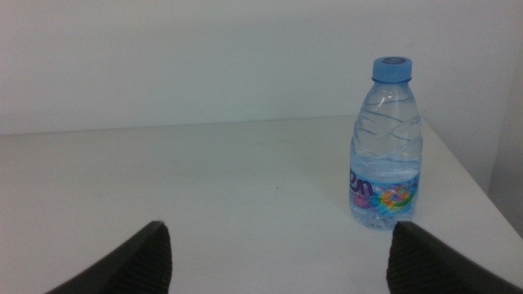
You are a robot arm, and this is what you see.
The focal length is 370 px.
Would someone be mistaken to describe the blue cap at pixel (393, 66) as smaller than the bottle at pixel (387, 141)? No.
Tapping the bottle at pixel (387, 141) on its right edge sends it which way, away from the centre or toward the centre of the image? Toward the centre.
